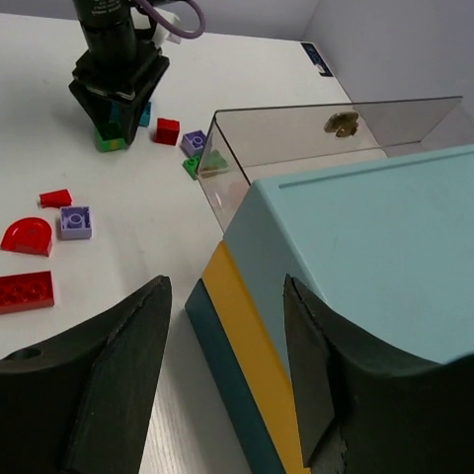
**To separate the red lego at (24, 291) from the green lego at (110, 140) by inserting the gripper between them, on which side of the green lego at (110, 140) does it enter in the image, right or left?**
Left

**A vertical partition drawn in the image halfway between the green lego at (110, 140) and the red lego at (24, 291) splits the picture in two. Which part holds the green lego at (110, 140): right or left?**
Right

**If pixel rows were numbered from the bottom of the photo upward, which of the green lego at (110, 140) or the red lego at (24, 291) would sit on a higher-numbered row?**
The green lego

